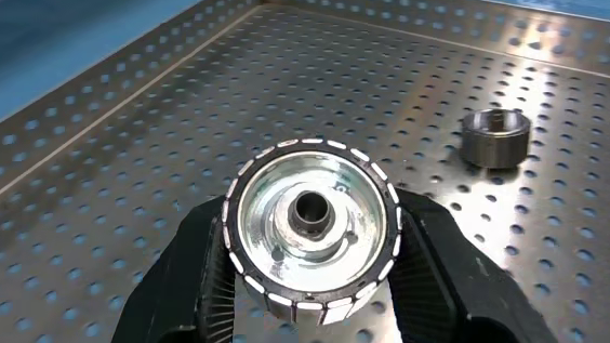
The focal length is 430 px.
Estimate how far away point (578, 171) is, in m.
0.248
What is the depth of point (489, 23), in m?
0.345
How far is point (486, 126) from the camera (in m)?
0.255
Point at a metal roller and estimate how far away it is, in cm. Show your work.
Position in the image: (313, 209)
Edges: (241, 274), (387, 181)
Size in the image = sqrt((387 - 241)^2 + (274 - 181)^2) = 173 px
True size ≈ 3.6 cm
Depth = focal length * true size / size in the image = 430 * 3.6 / 173 = 8.9 cm
